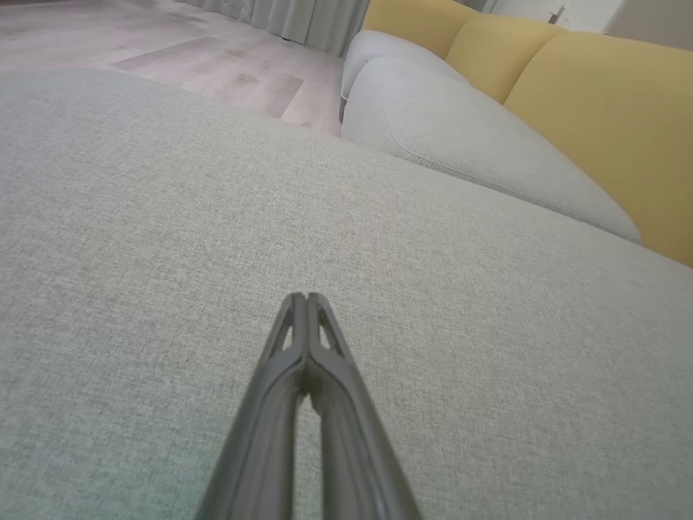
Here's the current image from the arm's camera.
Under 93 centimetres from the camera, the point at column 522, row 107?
No
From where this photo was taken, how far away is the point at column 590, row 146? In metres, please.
It's roughly 1.014 metres from the lens.
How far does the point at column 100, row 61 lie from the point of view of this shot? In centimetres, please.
Its depth is about 134.4 centimetres.
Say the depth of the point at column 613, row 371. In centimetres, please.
It's 22.8 centimetres away.
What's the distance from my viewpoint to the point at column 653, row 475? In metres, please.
It's roughly 0.183 metres from the lens.
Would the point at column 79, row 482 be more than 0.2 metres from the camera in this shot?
No
